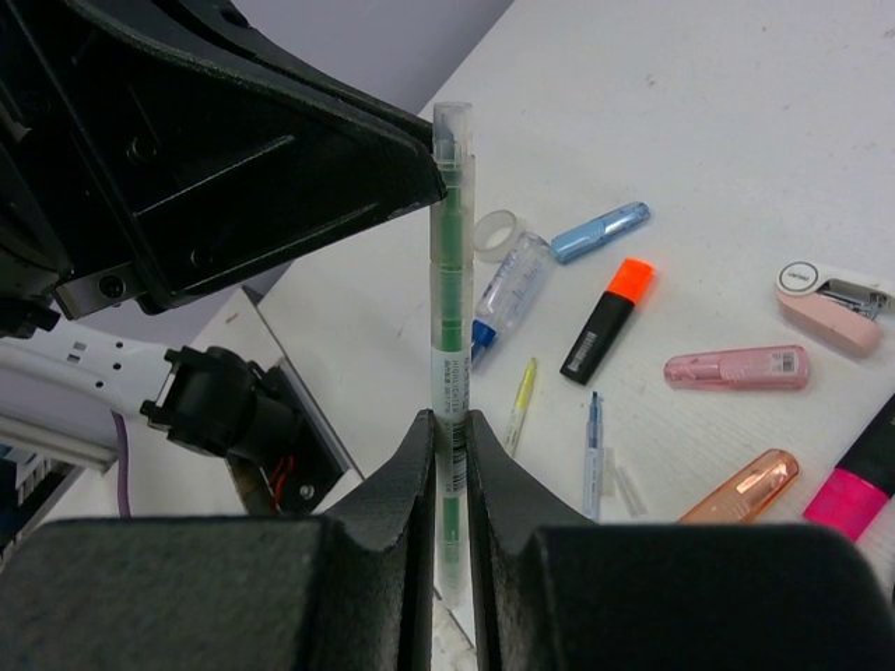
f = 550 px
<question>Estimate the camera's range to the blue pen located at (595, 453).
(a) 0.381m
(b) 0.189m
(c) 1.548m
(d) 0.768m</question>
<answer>(a) 0.381m</answer>
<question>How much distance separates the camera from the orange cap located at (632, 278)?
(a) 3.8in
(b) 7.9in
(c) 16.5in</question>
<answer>(c) 16.5in</answer>
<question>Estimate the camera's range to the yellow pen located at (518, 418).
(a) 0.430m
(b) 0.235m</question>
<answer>(a) 0.430m</answer>
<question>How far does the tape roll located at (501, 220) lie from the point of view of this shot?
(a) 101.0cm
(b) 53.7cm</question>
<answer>(b) 53.7cm</answer>
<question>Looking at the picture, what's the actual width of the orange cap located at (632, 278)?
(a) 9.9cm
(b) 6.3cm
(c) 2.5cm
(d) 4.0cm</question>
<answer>(c) 2.5cm</answer>
